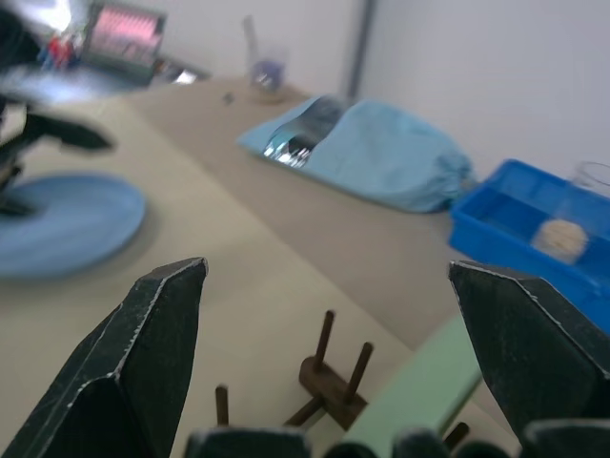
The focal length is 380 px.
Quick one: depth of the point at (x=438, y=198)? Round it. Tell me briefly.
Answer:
Along the camera's viewing axis, the point at (x=438, y=198) is 0.55 metres out.
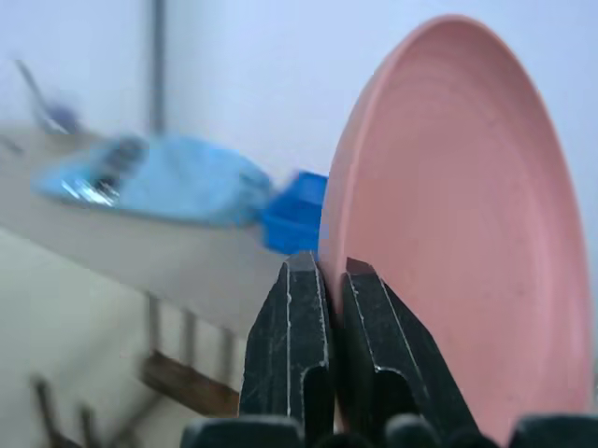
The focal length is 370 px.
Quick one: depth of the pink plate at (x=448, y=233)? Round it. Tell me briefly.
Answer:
Along the camera's viewing axis, the pink plate at (x=448, y=233) is 0.15 metres out.
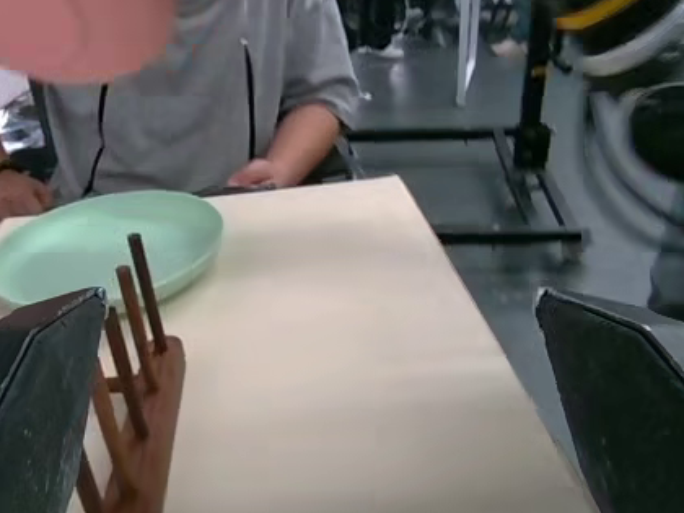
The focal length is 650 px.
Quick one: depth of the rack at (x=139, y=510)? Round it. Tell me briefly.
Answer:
Along the camera's viewing axis, the rack at (x=139, y=510) is 0.28 metres out.
